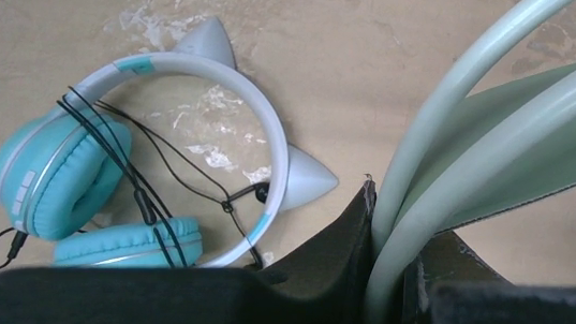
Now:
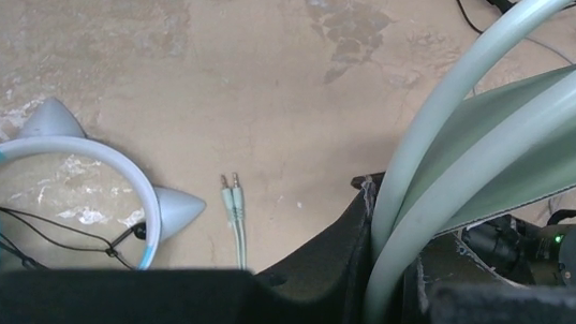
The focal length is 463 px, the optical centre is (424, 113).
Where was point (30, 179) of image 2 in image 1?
[172, 100]
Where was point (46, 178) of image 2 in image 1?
[187, 104]
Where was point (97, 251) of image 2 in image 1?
[213, 201]
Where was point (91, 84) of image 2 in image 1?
[256, 11]
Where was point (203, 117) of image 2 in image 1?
[361, 78]
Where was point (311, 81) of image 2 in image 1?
[495, 66]
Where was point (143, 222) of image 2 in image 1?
[267, 183]
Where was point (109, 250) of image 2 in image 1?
[226, 204]
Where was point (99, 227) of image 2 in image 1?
[222, 174]
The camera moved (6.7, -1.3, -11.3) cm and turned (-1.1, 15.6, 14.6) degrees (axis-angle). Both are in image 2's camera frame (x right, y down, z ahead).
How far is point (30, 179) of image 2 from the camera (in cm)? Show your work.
In image 1: (172, 100)
Lens distortion: too large to triangulate
Depth by eye ≈ 41.6 cm
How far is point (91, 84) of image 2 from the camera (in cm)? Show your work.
In image 1: (256, 11)
Lens distortion: small
With the camera's turn undone = (256, 11) rotated by (1.1, -15.6, -14.6) degrees = (67, 55)
Parallax in y = 55 − 84 = -29 px
Pixels from centre = 55 − 113 = -58 px
Depth = (focal length × move down − pixels from centre × move ahead) / parallax = (463 × (-1.3) − (-58) × (-11.3)) / (-29) = (-601.9 − 655.4) / (-29) = -1257.3 / (-29) = 43.4 cm
